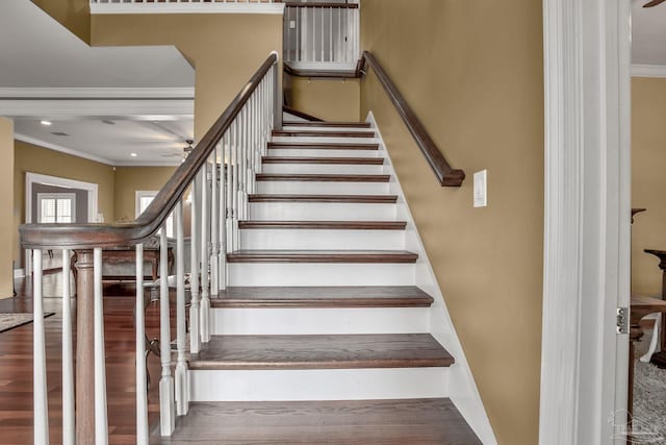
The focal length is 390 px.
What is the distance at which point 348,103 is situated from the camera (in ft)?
17.4

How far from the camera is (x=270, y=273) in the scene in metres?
2.20

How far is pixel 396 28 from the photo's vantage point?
3043mm

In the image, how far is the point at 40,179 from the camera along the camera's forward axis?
24.9ft

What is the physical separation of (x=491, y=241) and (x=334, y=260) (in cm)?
101

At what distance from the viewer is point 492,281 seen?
1.37 meters

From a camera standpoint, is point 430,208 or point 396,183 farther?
point 396,183

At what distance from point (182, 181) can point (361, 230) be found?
135 cm

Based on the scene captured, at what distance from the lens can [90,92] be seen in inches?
187

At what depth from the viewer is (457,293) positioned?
1.70 metres

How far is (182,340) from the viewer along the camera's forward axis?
1.52m

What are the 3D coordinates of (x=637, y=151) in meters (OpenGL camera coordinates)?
(2.91, 0.68, -3.71)

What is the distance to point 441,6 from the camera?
1947mm

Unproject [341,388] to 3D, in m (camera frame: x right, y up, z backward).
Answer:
(0.04, -0.70, -1.65)

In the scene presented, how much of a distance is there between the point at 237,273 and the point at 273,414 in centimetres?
84

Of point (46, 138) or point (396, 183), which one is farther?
point (46, 138)

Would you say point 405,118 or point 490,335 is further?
point 405,118

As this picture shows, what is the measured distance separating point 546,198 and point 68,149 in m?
9.70

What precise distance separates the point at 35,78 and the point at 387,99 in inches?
157

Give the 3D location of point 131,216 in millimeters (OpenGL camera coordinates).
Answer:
(-5237, 162, -10094)

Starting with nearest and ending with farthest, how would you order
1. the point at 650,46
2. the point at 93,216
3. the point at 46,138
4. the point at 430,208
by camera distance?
the point at 430,208
the point at 650,46
the point at 46,138
the point at 93,216

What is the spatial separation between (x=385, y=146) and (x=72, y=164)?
26.5 feet

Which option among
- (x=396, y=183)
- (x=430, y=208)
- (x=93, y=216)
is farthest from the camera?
(x=93, y=216)
